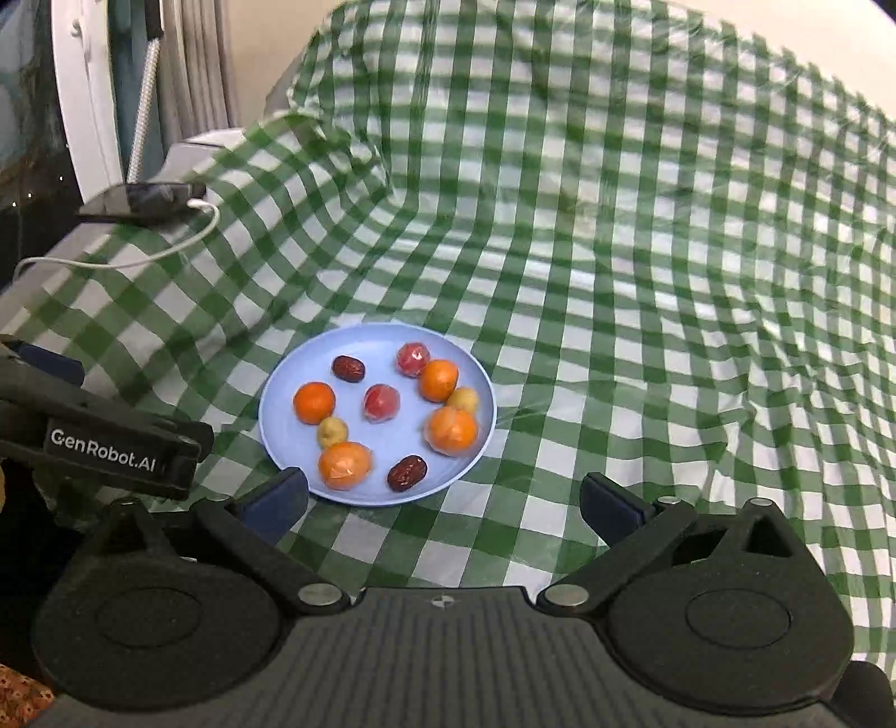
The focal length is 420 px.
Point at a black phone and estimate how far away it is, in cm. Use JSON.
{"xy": [141, 203], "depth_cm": 31.6}
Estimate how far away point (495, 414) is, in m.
0.342
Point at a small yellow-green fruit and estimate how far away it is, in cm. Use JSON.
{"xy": [331, 430], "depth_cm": 32.4}
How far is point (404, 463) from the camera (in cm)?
31.4
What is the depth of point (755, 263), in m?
0.508
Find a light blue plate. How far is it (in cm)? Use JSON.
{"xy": [290, 443], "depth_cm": 33.1}
